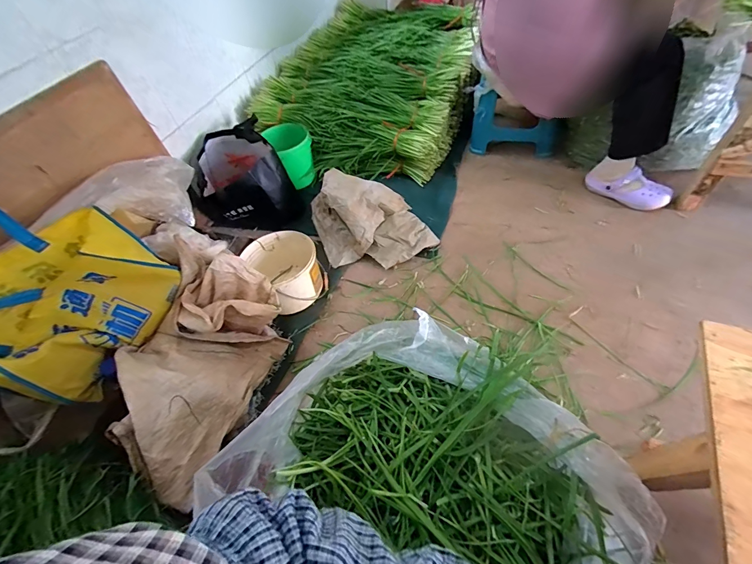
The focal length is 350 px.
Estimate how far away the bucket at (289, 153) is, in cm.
133.6
